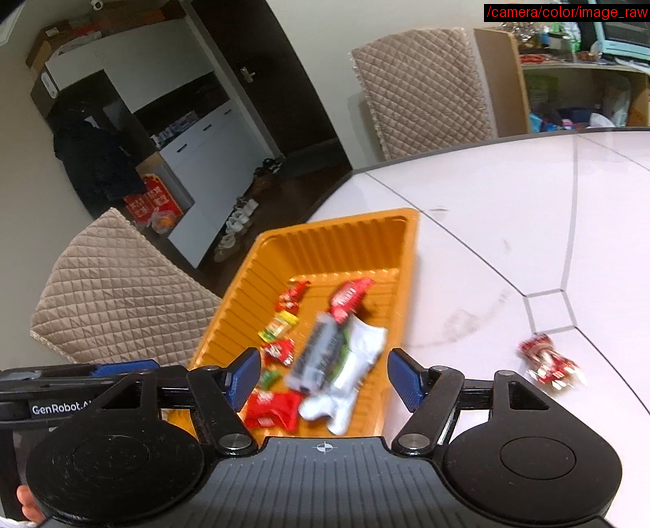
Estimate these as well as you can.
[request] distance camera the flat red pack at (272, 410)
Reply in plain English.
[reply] About 260 mm from the camera.
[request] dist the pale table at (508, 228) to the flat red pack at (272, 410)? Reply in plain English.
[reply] Roughly 332 mm in a straight line.
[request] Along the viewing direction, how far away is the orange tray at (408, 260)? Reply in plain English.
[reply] Looks like 262 mm.
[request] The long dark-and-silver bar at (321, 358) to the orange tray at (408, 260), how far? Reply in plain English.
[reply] They're about 121 mm apart.
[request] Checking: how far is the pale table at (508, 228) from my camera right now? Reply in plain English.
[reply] Maybe 317 mm.
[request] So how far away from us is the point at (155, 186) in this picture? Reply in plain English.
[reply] Somewhere near 1859 mm.
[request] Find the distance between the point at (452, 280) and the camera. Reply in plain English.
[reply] It's roughly 308 mm from the lens.
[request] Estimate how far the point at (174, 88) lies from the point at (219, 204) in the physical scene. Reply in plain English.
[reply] They're about 1095 mm apart.
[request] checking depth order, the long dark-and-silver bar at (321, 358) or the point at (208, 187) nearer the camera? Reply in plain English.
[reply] The long dark-and-silver bar at (321, 358), by the look of it.
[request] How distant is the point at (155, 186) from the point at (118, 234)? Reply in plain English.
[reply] roughly 1437 mm
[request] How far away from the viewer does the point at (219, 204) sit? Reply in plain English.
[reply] I'd say 2293 mm.
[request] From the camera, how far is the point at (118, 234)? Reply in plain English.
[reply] 698 mm from the camera.
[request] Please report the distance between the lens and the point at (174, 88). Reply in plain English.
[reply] It's about 1879 mm away.
